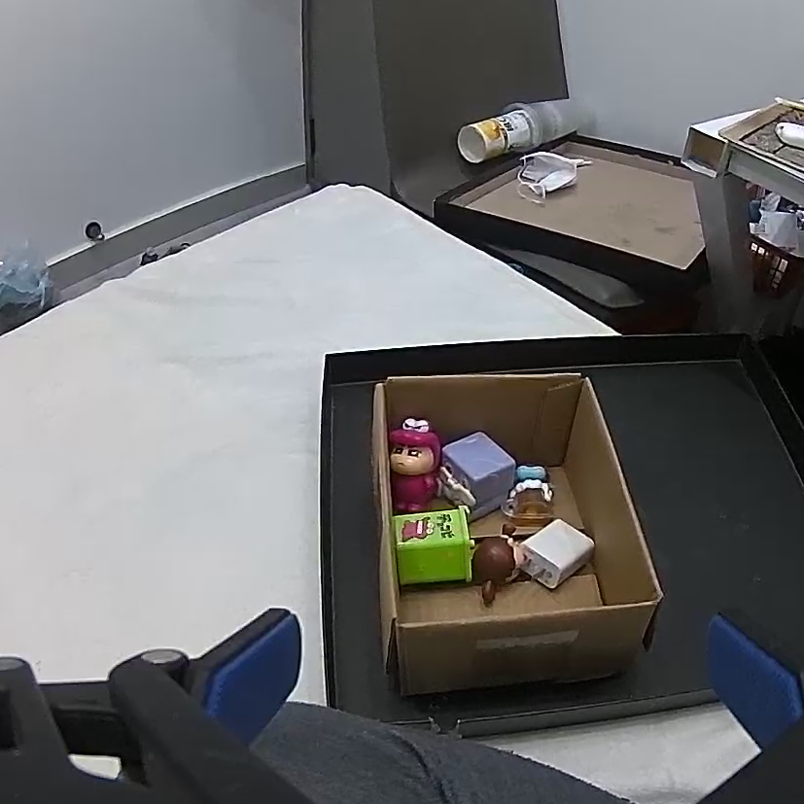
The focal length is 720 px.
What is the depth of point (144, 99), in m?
1.42
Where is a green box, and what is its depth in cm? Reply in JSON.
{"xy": [433, 544], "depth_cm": 46.5}
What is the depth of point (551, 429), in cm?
55.5
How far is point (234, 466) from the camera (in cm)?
57.5
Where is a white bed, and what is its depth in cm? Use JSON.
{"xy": [29, 479], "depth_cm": 53.9}
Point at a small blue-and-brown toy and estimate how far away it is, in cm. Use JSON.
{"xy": [530, 489], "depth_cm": 53.7}
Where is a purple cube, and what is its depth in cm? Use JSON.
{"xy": [478, 465], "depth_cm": 51.8}
